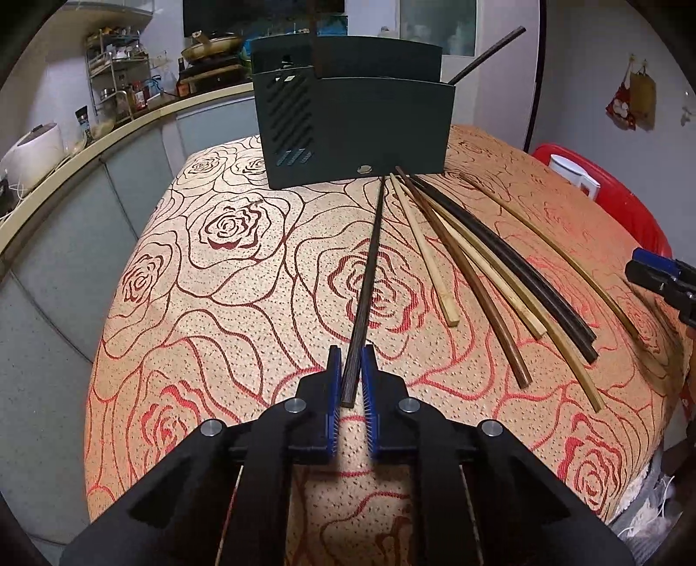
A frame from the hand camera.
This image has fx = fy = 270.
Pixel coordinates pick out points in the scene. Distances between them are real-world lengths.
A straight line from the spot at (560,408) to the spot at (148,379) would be 235mm long.
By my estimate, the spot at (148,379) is 118mm from the camera.
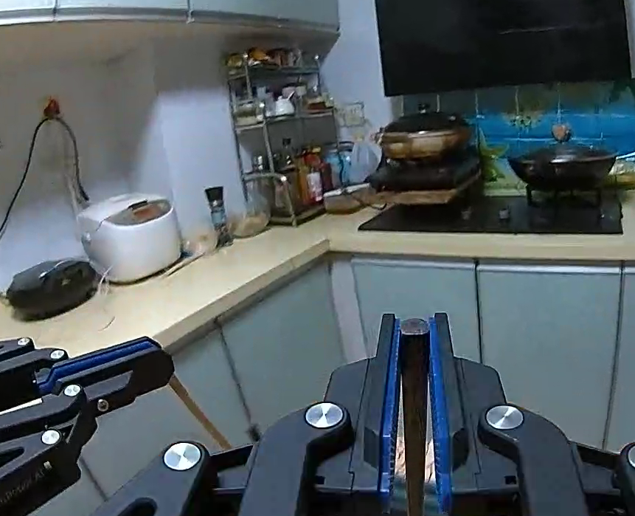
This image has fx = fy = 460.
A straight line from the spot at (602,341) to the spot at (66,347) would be 1230mm long.
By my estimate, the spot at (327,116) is 1743mm from the camera.
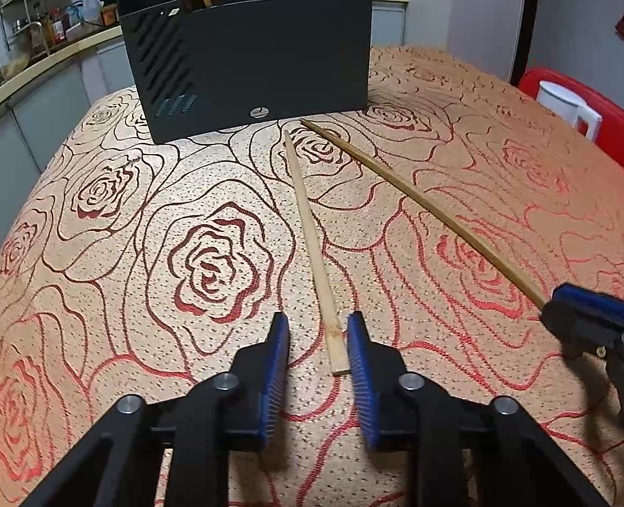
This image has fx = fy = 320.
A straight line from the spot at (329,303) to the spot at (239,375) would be 63mm long.
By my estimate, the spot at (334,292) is 145mm from the camera.
